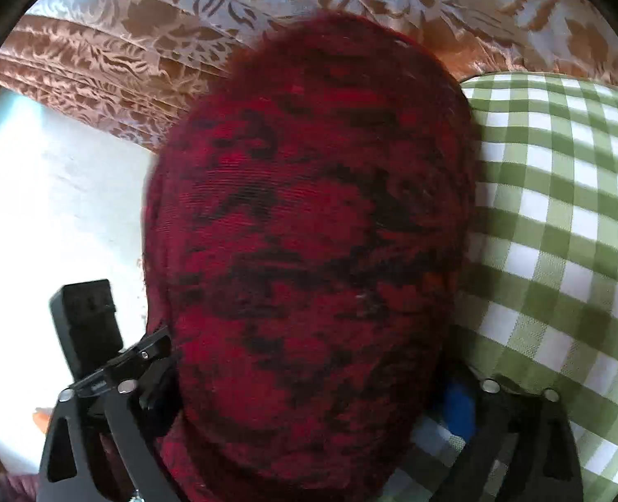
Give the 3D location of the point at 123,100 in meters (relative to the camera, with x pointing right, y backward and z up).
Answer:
(-0.462, -0.420, 0.385)

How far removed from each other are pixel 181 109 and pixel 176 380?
1.598 ft

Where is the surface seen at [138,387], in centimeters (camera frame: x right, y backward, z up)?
(-5.9, -6.3, -4.6)

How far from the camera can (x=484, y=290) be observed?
0.104 m

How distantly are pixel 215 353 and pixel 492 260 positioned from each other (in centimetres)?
13.1

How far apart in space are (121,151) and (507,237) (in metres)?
1.949

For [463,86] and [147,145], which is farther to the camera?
[147,145]

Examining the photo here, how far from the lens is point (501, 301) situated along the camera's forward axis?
0.311 ft

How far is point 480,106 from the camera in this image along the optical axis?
0.137 metres

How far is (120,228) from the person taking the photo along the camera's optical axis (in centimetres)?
140.2

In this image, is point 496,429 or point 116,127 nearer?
point 496,429

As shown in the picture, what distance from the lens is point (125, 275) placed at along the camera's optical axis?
1.465 metres

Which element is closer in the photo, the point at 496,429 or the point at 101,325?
the point at 496,429

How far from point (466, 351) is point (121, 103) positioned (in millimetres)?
792

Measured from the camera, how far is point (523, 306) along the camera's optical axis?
0.086 m

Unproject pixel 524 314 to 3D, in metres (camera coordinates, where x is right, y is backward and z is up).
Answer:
(0.101, -0.084, -0.028)

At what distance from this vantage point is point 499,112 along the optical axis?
0.124m

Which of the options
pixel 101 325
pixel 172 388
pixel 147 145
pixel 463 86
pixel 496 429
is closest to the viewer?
pixel 496 429

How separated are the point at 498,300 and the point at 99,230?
1.958m

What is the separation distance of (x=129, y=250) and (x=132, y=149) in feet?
2.351

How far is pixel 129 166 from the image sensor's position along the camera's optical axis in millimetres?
1353

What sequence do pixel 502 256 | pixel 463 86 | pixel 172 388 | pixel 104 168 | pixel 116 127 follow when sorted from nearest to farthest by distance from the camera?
pixel 172 388, pixel 502 256, pixel 463 86, pixel 116 127, pixel 104 168

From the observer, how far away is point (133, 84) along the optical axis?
0.950 feet
